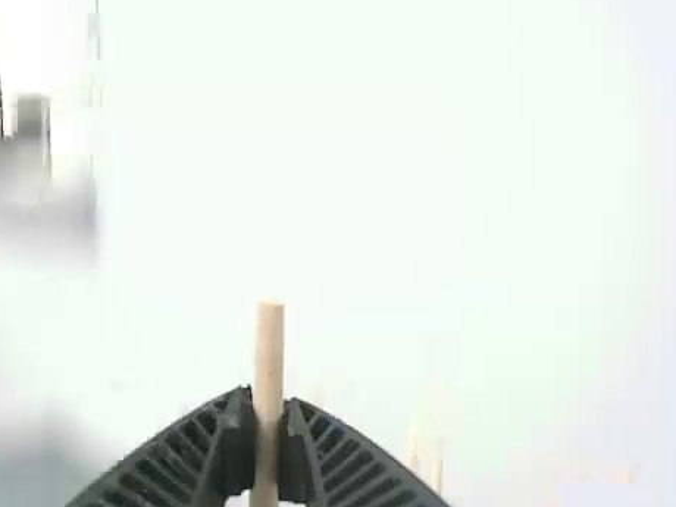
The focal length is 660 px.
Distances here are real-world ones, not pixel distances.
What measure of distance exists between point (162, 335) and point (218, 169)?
0.544ft

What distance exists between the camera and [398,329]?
0.49 meters

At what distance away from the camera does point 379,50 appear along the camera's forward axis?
0.48 meters

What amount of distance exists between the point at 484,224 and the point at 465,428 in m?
0.15

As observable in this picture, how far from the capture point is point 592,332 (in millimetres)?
427

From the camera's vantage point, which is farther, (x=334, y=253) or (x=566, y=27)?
(x=334, y=253)

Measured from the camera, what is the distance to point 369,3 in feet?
1.56

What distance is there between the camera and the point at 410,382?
490 millimetres

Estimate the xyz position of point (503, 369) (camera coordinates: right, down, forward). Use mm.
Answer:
(113, 80, 456)

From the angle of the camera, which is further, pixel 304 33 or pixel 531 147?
pixel 304 33

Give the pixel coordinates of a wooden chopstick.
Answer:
(268, 346)

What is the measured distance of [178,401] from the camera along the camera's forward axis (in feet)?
1.97

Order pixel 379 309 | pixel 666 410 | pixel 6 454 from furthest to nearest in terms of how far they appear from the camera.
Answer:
1. pixel 6 454
2. pixel 379 309
3. pixel 666 410

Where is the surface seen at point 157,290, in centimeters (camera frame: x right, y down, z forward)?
(-16.5, 3.4, 60.2)

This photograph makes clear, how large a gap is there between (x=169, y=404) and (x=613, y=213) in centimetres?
41.2

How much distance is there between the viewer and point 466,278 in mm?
463

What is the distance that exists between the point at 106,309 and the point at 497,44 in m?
0.43

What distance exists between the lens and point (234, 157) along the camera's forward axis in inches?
21.53
